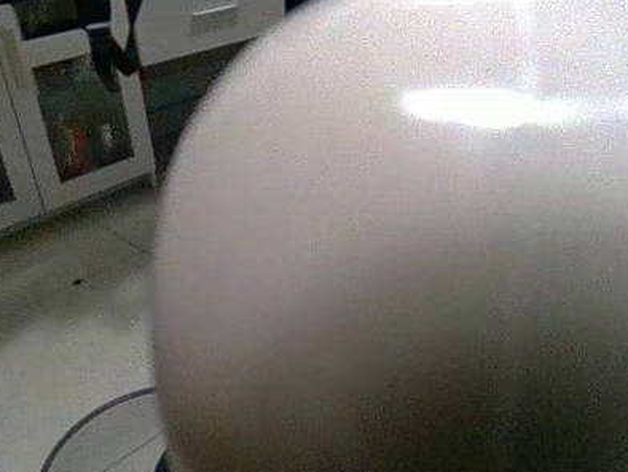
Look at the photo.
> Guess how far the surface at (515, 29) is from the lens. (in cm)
6.5cm
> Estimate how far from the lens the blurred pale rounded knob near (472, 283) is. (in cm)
5.6cm
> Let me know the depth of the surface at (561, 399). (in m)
0.056m
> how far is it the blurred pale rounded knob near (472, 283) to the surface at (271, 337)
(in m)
0.019m
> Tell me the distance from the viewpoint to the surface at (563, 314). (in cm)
5.6cm
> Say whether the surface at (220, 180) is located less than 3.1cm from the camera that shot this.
No
